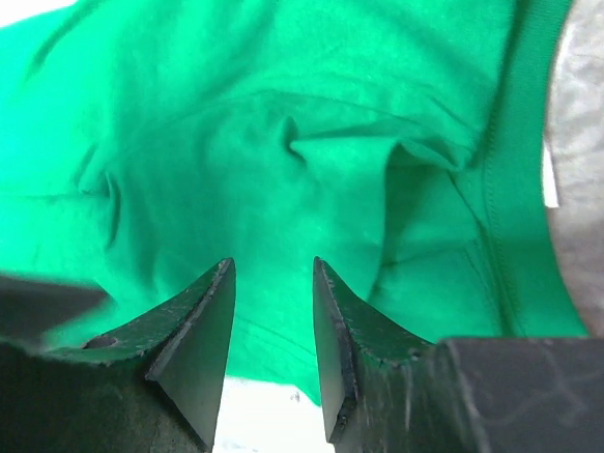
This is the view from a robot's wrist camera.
Q1. Tell me whether the jaws would still fall short of the green cloth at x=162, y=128 once pushed 10 cm along their axis.
1) Yes 2) No
A1. 2

Q2. How much left-right adjustment before the fingers are lined up with the green cloth?
1) 5.9 cm right 2) 5.9 cm left
A2. 2

